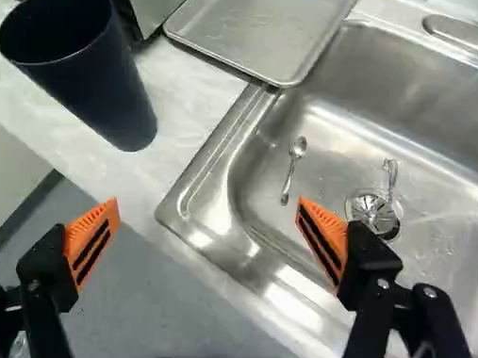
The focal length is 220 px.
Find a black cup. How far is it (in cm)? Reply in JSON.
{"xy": [61, 36], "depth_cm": 20.9}
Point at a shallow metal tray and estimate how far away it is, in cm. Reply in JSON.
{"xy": [265, 15], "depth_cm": 38.7}
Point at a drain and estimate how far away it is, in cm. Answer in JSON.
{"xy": [368, 205], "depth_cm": 46.7}
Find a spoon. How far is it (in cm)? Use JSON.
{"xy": [298, 146], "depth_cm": 50.4}
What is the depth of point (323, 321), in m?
0.226
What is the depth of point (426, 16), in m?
0.368
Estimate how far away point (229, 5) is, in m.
0.402
